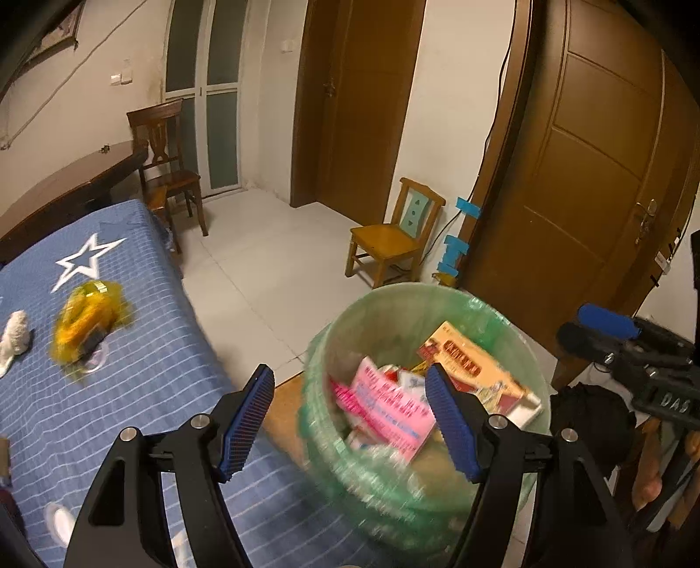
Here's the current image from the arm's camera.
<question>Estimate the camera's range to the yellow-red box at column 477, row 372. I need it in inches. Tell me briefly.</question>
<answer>It's roughly 9 inches from the lens.</answer>
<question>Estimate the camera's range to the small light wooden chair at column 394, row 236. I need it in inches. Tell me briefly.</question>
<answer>It's roughly 48 inches from the lens.</answer>
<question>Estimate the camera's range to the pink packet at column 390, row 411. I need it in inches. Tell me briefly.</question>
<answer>It's roughly 9 inches from the lens.</answer>
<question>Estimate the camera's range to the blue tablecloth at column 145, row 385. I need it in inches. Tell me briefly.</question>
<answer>It's roughly 6 inches from the lens.</answer>
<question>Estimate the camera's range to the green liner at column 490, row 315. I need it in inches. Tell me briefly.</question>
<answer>It's roughly 11 inches from the lens.</answer>
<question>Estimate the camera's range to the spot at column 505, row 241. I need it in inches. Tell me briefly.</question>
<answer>It's roughly 45 inches from the lens.</answer>
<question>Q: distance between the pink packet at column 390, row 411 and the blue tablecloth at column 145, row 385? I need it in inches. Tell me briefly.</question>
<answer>I get 8 inches.</answer>
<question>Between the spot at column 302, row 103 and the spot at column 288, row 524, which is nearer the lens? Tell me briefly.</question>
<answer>The spot at column 288, row 524, it seems.</answer>
